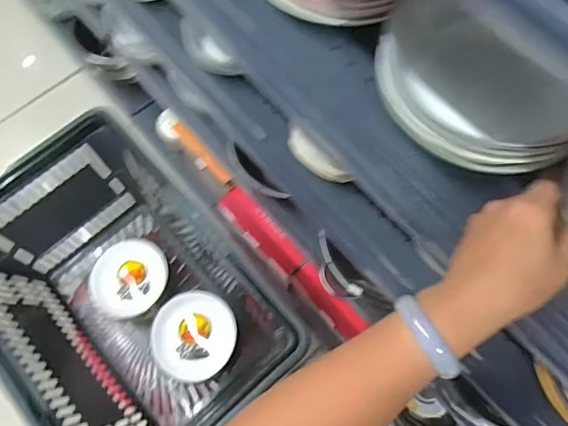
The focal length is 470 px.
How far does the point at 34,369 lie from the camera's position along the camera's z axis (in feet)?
2.024

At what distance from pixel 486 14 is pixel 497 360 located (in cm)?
47.1

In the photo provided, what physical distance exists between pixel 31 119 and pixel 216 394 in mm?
1317

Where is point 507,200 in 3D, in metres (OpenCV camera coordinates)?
(0.157, -0.008, 0.327)

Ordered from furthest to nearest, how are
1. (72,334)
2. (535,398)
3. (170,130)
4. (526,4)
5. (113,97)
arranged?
(113,97)
(170,130)
(72,334)
(535,398)
(526,4)

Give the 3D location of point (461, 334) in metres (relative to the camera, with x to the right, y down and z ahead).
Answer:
(0.111, 0.076, 0.293)

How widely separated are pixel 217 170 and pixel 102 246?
29.3cm

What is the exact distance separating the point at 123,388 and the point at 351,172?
1.724ft

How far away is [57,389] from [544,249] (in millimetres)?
605

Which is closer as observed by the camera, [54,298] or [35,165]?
[35,165]

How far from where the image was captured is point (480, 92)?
37.8cm

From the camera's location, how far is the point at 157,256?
0.782 m

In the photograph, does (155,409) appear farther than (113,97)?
No

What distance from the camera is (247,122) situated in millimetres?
698

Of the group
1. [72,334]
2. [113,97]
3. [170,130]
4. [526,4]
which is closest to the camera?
[526,4]

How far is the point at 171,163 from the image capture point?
1.274 m

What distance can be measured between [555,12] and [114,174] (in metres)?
0.725

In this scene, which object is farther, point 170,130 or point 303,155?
point 170,130

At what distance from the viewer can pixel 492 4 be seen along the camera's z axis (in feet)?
0.717

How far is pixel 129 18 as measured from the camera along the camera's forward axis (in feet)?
2.740

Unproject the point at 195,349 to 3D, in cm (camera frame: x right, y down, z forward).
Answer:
(-13.4, 20.7, 70.6)

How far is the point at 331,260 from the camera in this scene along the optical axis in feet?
2.613

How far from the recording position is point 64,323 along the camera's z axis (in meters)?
0.786
